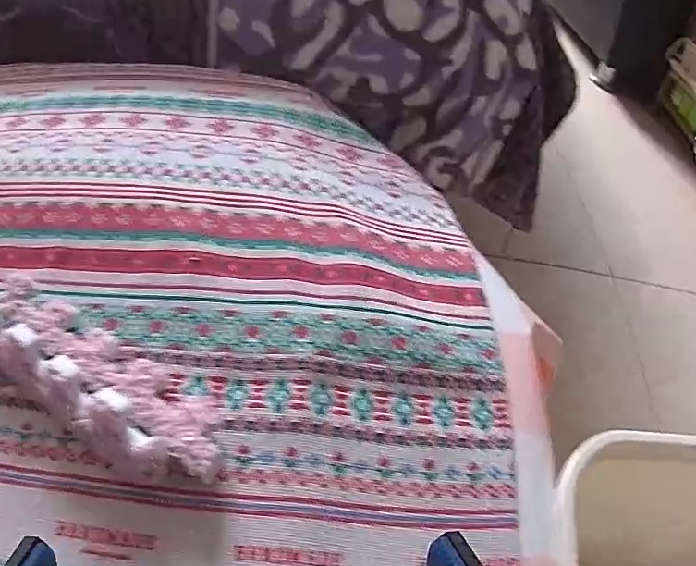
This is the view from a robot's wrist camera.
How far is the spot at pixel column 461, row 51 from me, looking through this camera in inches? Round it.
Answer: ~17 inches
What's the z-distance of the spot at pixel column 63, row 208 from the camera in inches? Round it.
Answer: ~11 inches
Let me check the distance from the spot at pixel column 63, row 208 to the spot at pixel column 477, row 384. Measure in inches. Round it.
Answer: ~9 inches
